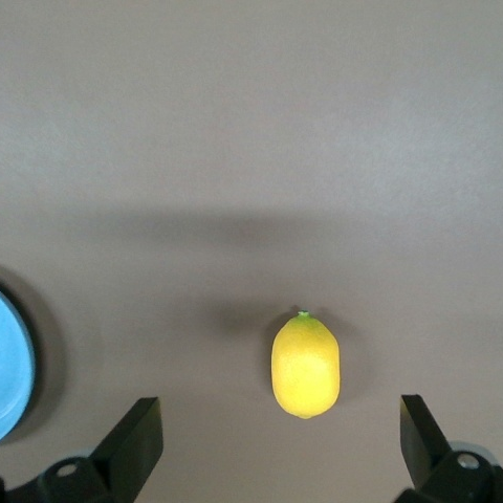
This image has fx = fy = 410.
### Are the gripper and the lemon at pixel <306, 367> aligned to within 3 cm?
no

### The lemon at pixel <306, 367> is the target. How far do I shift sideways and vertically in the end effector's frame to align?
Move 1.1 cm to the right and 5.0 cm down.

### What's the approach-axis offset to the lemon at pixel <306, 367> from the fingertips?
About 15.5 cm along the axis.

